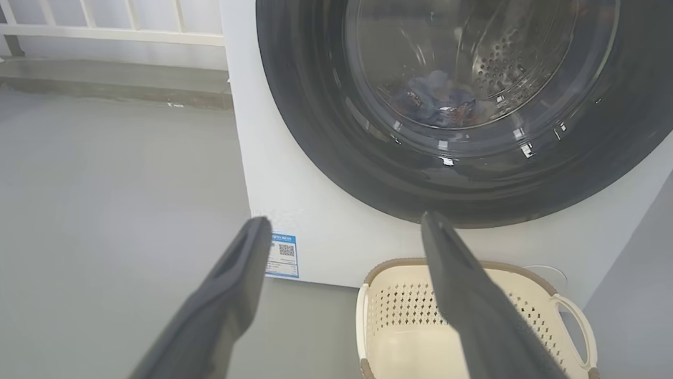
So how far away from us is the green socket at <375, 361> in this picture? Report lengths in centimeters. Green socket not visible.
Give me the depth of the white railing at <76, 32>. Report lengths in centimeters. 132.6 cm.
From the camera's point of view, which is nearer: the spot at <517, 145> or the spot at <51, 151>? The spot at <517, 145>.
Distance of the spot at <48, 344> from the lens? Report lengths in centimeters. 59.0 cm.
